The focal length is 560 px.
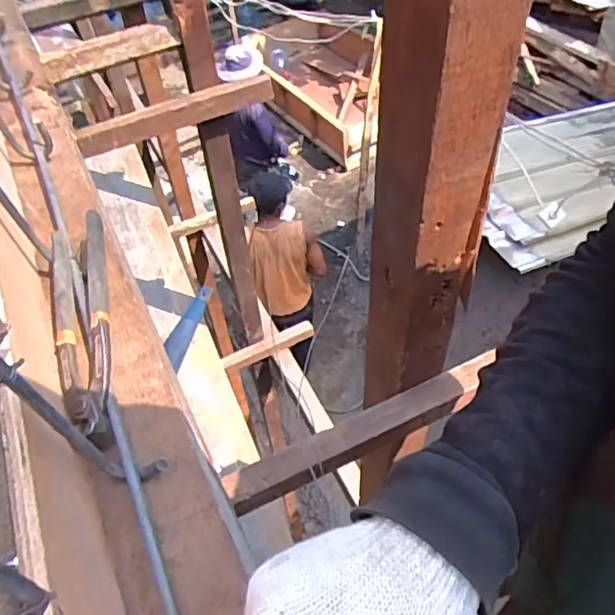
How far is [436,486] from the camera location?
0.805 ft

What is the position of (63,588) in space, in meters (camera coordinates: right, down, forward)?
(-0.120, 0.139, 0.277)

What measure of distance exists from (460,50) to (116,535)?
1.212 ft

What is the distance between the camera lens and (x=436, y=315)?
0.491 metres

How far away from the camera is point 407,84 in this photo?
0.341 m

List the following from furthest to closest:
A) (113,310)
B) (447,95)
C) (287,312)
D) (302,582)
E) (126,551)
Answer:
(287,312)
(113,310)
(126,551)
(447,95)
(302,582)

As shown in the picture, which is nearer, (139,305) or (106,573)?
(106,573)

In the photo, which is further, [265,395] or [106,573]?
[265,395]

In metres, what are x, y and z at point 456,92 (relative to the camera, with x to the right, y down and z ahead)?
(0.085, -0.123, 0.320)

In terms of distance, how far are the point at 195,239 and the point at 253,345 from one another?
0.540 metres

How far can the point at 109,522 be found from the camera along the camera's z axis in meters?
0.386

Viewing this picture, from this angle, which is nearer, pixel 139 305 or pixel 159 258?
pixel 139 305

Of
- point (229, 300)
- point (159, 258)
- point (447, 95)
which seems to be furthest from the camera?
point (229, 300)

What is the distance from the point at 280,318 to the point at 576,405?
268.8 cm

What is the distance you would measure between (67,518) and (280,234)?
2327 mm

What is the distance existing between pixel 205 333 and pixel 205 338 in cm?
1.8

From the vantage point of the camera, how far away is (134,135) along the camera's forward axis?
3.141ft

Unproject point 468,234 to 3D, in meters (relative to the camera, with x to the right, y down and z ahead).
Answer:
(0.122, -0.055, 0.423)

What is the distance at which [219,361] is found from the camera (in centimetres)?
152.8

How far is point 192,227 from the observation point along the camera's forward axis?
1.898 metres

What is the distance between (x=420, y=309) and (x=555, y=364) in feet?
0.631

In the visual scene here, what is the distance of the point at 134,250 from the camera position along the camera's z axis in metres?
1.786

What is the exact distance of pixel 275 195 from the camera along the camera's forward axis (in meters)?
2.630
